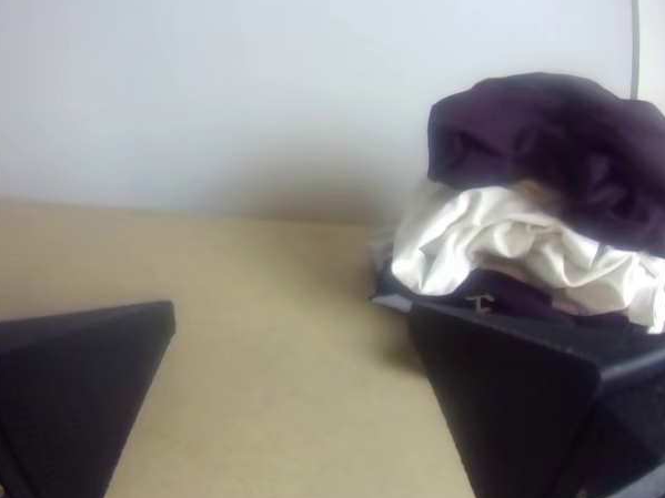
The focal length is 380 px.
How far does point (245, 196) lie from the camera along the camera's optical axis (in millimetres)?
692

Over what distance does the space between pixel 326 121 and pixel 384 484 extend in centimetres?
56.2

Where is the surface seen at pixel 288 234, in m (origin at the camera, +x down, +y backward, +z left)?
(-0.020, -0.530, 0.062)

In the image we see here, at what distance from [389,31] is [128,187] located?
58.6 centimetres

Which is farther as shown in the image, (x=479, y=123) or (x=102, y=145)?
(x=102, y=145)

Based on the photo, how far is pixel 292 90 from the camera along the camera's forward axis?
606 mm

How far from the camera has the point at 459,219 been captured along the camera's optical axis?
0.258m

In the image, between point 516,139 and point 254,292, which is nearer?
point 516,139

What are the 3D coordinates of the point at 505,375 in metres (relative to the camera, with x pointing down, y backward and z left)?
(0.025, -0.067, -0.034)

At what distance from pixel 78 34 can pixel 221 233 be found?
544 mm

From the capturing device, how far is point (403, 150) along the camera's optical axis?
2.107 feet

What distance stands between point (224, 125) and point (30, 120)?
502mm

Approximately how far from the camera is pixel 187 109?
0.625 m

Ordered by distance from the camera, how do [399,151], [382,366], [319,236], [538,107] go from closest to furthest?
[538,107]
[382,366]
[319,236]
[399,151]

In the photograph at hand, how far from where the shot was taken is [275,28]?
560mm

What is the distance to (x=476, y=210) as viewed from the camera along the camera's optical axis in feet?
0.837

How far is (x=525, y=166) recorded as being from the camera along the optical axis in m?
0.240

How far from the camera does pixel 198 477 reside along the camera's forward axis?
188mm

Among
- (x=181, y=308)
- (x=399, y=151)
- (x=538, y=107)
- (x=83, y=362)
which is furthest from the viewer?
(x=399, y=151)

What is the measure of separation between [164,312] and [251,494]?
151mm

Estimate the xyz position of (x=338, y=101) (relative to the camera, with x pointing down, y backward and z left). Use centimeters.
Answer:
(-24.8, -61.2, -1.2)

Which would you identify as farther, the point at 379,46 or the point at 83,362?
the point at 379,46

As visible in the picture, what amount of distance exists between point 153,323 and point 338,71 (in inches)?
23.38
